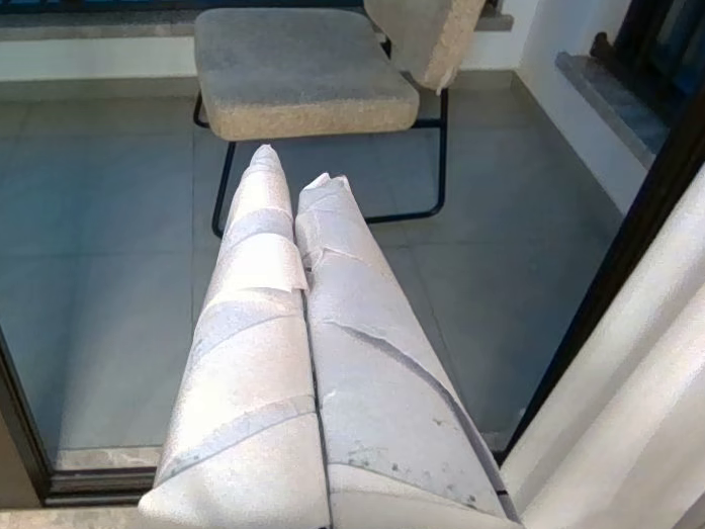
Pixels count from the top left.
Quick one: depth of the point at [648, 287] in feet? 2.5
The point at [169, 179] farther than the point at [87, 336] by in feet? 1.3
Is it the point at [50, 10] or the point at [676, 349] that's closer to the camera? point at [676, 349]
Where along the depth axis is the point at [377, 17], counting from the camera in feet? 6.0
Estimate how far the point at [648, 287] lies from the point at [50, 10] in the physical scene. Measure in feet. 6.4
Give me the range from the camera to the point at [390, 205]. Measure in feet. 6.0
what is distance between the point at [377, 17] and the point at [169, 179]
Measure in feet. 2.4
